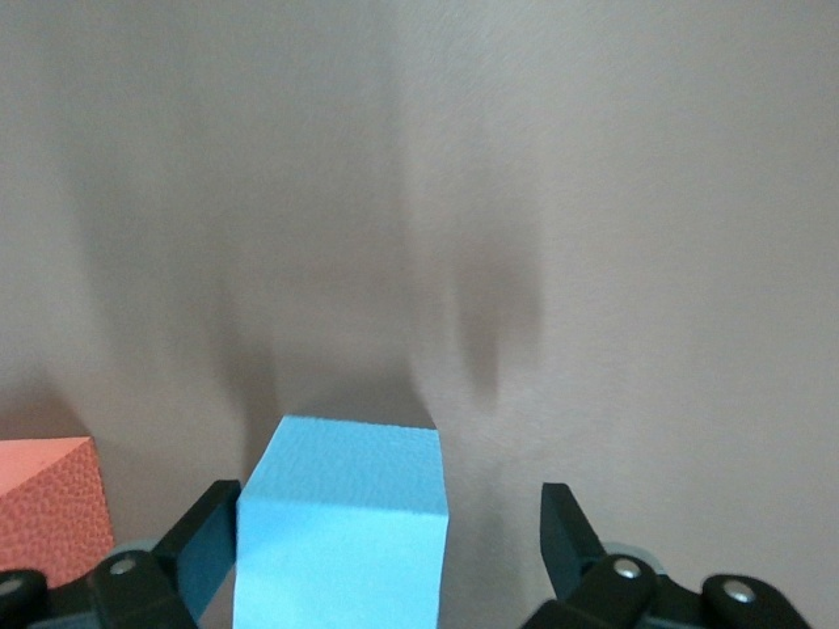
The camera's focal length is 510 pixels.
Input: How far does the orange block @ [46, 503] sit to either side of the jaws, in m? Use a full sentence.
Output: Measured left/right from the fingertips, the orange block @ [46, 503] sits 0.115 meters left.
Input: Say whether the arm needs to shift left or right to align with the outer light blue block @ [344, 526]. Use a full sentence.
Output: With the gripper as reference, the outer light blue block @ [344, 526] sits to the left.
